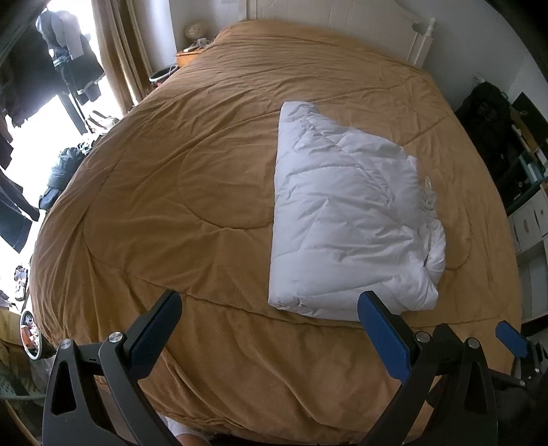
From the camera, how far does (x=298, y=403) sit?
243 mm

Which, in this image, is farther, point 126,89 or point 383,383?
point 126,89

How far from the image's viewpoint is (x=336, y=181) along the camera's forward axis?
300 mm

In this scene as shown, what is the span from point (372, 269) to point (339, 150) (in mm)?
195

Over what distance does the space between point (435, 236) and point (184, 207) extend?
1.534 ft

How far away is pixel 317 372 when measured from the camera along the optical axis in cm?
27.1

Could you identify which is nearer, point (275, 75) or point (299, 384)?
point (299, 384)

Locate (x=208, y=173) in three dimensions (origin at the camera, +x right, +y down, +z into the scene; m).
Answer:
(-0.130, -0.113, 0.408)

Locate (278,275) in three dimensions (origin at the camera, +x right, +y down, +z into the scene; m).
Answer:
(0.010, 0.065, 0.289)

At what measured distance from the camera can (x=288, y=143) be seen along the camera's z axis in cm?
34.7

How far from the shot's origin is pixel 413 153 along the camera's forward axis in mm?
492

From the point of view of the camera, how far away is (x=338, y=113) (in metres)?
0.526

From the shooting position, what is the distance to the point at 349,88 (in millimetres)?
601

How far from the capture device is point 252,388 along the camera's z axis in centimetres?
25.0

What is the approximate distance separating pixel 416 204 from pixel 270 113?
0.418 m

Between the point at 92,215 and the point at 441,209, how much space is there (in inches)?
33.77

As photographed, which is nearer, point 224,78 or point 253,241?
point 253,241

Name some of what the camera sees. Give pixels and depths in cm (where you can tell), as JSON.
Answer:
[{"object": "white quilted puffer garment", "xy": [345, 220], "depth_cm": 28.4}, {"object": "brown bedspread", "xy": [171, 191], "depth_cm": 38.6}, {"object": "nightstand", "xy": [190, 55]}, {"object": "white headboard", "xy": [343, 24]}]
